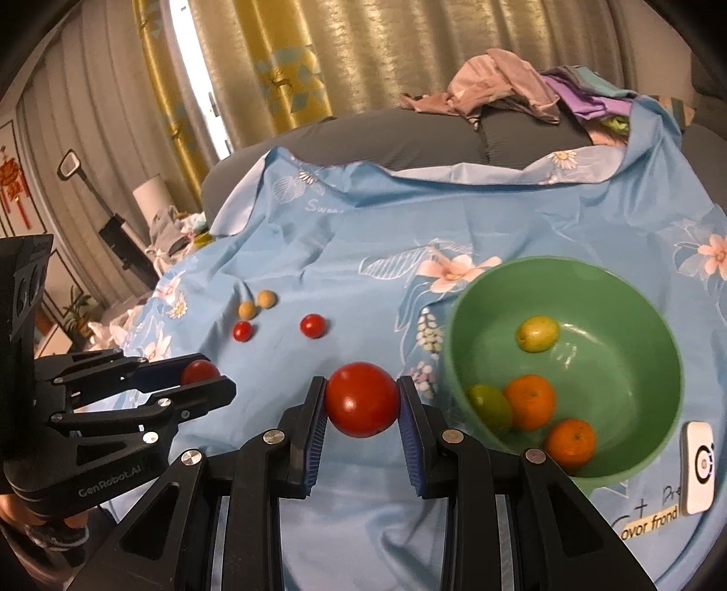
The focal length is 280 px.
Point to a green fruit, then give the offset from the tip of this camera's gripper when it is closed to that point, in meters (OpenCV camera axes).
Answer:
[491,404], offset (0.088, 0.027, 0.043)

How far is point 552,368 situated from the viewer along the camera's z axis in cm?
21.5

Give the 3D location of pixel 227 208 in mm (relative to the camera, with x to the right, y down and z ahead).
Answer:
(-354, -271, 640)

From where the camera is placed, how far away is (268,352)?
32.9cm

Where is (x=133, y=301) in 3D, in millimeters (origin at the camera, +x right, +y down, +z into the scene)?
(-1641, -75, 1514)

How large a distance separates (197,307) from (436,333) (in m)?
0.395

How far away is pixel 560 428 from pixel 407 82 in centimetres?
107.2

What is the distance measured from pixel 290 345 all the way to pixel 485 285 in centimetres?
22.8

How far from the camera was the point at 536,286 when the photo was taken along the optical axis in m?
0.231

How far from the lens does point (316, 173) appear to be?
53.0 centimetres

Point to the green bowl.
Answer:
(636,309)

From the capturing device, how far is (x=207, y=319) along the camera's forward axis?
1.293 ft

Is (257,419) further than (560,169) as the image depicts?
No

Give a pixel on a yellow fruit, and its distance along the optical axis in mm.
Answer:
(536, 334), 223 mm

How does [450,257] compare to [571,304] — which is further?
[450,257]

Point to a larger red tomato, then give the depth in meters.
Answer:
[362,399], 0.101 meters

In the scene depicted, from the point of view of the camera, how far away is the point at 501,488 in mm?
62

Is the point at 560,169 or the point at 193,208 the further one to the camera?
the point at 193,208

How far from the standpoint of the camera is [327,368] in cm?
29.1

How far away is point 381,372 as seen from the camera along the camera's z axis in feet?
0.365

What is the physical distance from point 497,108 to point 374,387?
2.182ft
